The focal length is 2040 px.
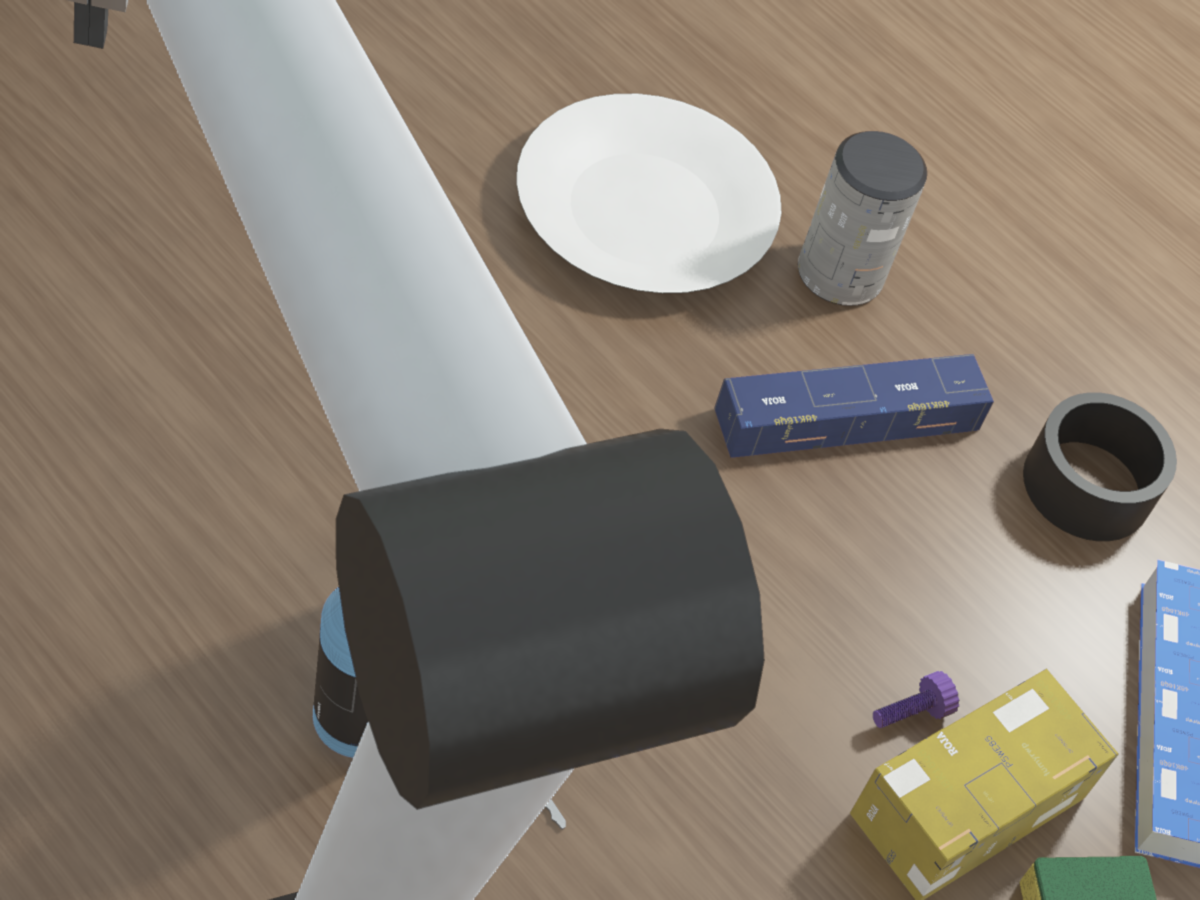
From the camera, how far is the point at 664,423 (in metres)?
1.414

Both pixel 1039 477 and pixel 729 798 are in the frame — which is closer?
pixel 729 798

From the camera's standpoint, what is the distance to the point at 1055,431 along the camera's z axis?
4.598 ft

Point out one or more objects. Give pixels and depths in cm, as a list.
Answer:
- plate [649, 193]: 153.5 cm
- can [861, 217]: 142.5 cm

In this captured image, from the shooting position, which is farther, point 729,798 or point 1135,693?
point 1135,693

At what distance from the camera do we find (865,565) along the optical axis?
4.494 ft

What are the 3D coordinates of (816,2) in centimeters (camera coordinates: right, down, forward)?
(18.0, -37.2, 169.8)

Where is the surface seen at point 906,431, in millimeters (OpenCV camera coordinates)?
(215, -13, 1431)

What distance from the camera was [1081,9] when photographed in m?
1.747

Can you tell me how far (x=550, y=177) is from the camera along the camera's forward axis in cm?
151.8

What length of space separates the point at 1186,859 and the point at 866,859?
206 millimetres

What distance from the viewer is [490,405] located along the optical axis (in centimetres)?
53.6

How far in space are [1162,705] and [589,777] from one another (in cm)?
37.2

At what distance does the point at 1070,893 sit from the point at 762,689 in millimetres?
226

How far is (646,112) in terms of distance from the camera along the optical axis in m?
1.564

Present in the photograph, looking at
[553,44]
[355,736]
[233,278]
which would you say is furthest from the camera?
[553,44]

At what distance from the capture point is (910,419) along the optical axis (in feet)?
4.656

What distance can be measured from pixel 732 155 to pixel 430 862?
0.991 meters
